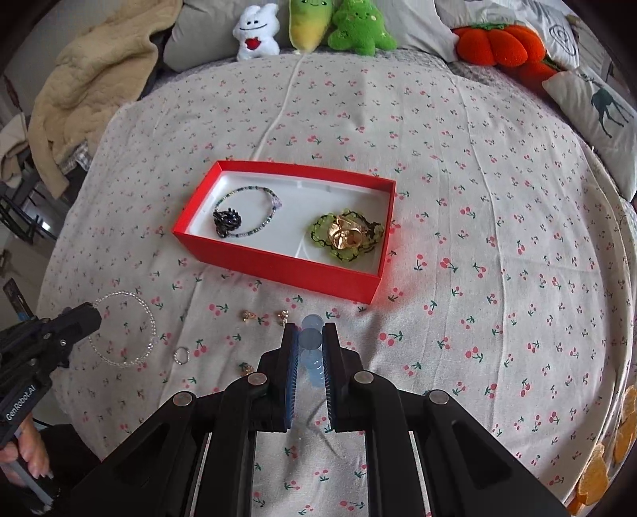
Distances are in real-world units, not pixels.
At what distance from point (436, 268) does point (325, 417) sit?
0.525 ft

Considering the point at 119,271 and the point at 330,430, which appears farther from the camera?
the point at 119,271

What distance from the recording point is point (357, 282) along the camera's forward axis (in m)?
0.168

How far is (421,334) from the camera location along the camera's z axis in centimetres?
18.1

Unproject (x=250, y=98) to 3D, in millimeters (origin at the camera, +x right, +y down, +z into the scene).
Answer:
(-108, -297, 343)

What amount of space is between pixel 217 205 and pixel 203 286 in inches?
3.15

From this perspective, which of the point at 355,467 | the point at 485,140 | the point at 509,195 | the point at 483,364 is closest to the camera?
the point at 355,467

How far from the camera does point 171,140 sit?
1.118 feet

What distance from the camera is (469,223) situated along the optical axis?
0.220m

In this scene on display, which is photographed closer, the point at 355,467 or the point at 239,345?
the point at 355,467

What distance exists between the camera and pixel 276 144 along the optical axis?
29.0 cm

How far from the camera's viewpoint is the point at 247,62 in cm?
36.4

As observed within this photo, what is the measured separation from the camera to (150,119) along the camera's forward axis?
1.302 ft

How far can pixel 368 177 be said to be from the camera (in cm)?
19.2

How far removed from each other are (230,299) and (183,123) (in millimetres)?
376

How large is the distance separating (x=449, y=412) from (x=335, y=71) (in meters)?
0.468

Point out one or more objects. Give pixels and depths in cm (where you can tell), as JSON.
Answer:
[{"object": "beige blanket", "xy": [92, 75]}, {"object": "orange pumpkin cushion", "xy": [497, 43]}, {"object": "blue bead bracelet", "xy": [311, 350]}, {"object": "red box", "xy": [279, 265], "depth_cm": 18.1}, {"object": "beaded bracelet", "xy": [255, 210]}, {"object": "deer pillow", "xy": [598, 103]}]

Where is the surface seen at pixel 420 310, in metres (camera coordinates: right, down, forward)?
(0.091, 0.035, 0.188)
